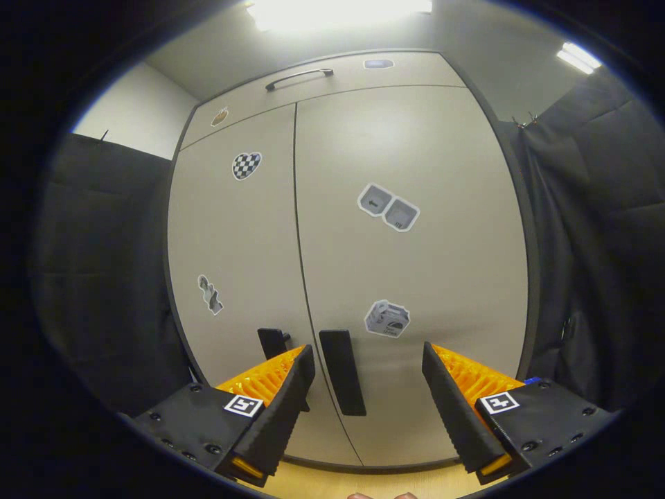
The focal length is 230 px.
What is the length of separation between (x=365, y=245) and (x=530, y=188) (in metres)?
0.958

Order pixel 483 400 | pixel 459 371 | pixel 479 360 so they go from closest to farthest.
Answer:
pixel 483 400
pixel 459 371
pixel 479 360

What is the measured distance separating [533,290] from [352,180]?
0.817 ft

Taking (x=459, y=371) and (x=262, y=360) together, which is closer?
(x=459, y=371)

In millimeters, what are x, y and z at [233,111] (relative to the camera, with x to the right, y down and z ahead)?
(-189, -273, 296)

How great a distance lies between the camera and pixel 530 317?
0.166m

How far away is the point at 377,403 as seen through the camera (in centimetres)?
21.7

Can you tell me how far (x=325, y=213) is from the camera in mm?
237

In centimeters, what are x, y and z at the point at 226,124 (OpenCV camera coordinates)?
(-19.3, -24.0, 29.5)

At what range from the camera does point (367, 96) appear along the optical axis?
230 millimetres

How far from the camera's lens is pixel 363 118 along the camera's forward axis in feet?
0.754

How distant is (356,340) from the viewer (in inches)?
8.85

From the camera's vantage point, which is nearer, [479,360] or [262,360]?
[479,360]

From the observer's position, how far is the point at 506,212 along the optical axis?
0.182 meters

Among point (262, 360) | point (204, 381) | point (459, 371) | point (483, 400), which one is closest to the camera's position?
point (483, 400)

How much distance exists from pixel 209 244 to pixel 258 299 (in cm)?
11.4

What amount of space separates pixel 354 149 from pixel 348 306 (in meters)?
0.199

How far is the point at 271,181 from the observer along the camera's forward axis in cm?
25.7

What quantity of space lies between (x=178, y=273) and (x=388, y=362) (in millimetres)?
343

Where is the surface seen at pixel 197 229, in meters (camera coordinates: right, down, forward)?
(-0.205, -0.034, 0.290)

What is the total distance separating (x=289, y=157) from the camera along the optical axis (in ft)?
0.830

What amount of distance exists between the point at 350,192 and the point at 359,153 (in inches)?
2.15

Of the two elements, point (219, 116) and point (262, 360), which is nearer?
point (262, 360)
